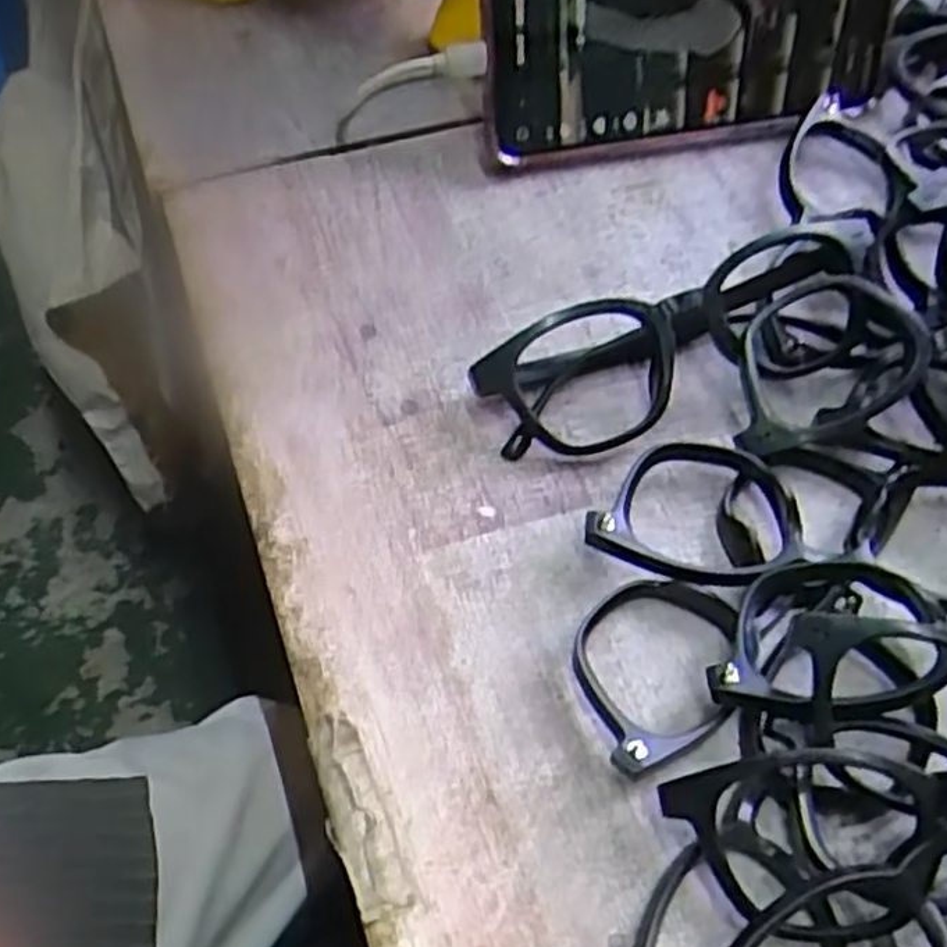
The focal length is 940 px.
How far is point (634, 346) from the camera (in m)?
0.299
